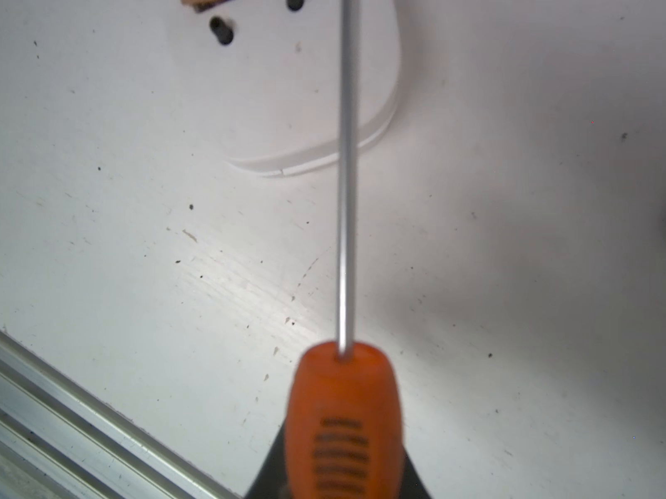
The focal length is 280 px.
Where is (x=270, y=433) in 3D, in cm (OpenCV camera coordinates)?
(-3.7, 10.1, 16.5)

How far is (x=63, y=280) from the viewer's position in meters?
0.170

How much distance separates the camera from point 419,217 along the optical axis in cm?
14.4

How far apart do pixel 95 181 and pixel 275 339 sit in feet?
0.442

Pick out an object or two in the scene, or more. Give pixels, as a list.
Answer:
- orange-handled screwdriver (343, 401)

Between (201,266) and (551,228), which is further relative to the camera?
(201,266)

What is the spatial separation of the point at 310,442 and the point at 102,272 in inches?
6.60

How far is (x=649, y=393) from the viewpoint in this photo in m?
0.142

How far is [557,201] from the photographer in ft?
0.451

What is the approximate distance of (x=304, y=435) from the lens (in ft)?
0.227

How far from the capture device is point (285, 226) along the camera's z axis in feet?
0.498

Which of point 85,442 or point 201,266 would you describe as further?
point 85,442

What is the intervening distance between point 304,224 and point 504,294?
0.109 m

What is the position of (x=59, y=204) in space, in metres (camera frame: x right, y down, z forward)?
(-0.162, -0.025, 0.165)

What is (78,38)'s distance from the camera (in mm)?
154

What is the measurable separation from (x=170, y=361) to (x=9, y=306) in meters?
0.111

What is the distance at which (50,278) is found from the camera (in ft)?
0.560
